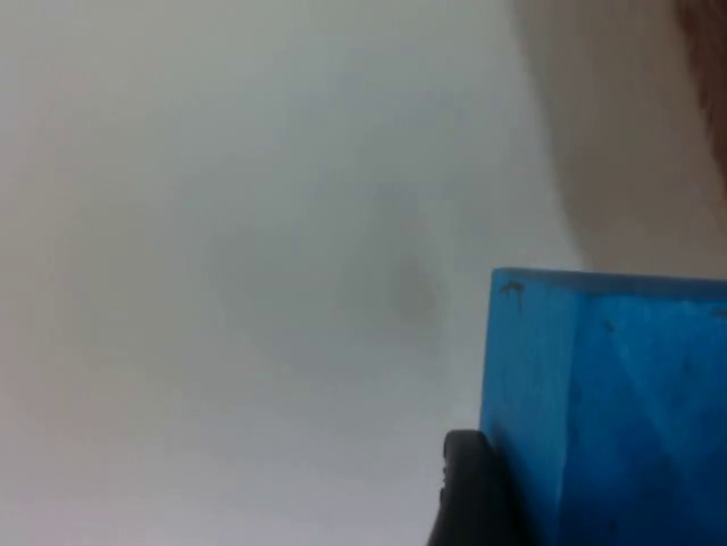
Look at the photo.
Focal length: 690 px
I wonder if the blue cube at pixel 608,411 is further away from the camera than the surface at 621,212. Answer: Nope
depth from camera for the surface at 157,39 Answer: 221mm
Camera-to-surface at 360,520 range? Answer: 224mm
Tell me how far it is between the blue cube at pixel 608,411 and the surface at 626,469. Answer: 7mm
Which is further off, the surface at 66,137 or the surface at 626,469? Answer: The surface at 66,137
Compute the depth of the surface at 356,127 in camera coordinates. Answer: 227mm
